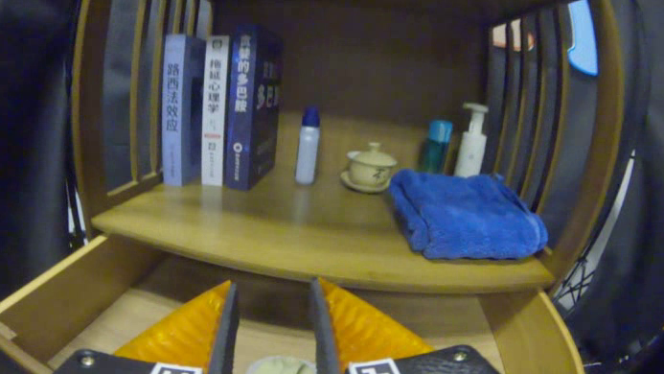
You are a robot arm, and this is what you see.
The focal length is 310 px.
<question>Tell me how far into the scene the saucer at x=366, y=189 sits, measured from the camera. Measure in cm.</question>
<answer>Approximately 49.1 centimeters.</answer>
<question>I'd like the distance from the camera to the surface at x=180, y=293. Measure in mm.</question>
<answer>Roughly 360 millimeters.</answer>
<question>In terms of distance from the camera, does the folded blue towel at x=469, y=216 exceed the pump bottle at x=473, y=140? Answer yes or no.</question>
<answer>No</answer>
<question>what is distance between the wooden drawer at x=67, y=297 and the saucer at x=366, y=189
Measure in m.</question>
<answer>Around 0.441 meters.</answer>
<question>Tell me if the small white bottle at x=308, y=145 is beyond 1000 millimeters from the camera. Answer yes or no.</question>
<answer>No</answer>
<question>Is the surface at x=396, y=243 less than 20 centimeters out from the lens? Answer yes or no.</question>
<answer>No</answer>
